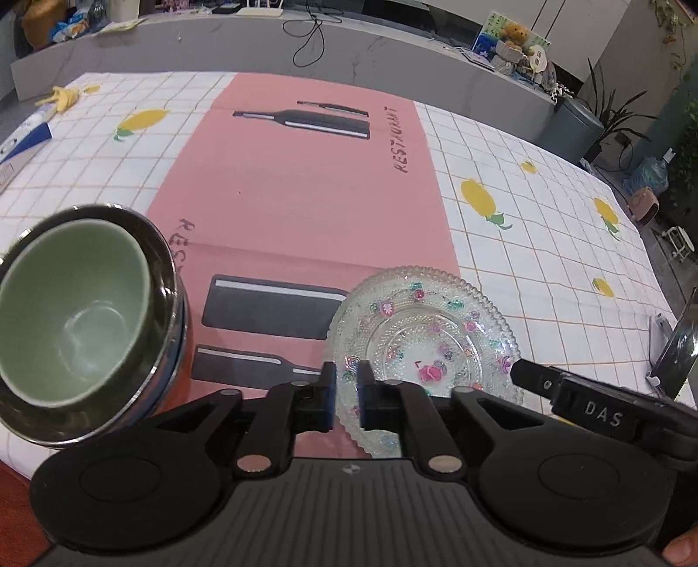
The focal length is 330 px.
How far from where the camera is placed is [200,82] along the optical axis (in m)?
0.39

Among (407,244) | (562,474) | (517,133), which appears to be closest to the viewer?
(562,474)

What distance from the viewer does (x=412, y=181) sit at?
13.67 inches

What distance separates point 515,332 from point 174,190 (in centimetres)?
34.8

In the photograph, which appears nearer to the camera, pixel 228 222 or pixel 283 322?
pixel 283 322

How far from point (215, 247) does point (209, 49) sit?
4.620ft

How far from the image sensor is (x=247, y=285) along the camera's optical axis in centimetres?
23.7

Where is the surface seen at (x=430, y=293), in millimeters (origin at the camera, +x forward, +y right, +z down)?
(246, 62, 1)

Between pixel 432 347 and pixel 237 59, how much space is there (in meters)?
1.50

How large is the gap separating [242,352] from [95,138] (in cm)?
35.4

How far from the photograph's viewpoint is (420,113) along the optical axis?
17.84 inches

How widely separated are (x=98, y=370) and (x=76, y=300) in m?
0.04

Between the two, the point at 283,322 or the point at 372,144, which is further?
the point at 372,144

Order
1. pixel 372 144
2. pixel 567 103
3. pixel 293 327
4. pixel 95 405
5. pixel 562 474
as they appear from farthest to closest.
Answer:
pixel 567 103
pixel 372 144
pixel 293 327
pixel 95 405
pixel 562 474

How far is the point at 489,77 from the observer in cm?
117.3

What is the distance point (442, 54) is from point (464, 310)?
55.11 inches

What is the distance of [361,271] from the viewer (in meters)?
0.27

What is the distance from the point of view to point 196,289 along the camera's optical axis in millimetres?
226

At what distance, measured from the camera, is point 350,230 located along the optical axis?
0.29 meters

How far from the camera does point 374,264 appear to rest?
27.4 centimetres

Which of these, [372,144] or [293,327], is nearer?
[293,327]

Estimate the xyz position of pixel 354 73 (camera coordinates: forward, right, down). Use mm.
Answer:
(1214, 18, -968)

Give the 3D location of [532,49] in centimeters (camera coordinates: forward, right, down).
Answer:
(111.8, 93.6, -123.6)
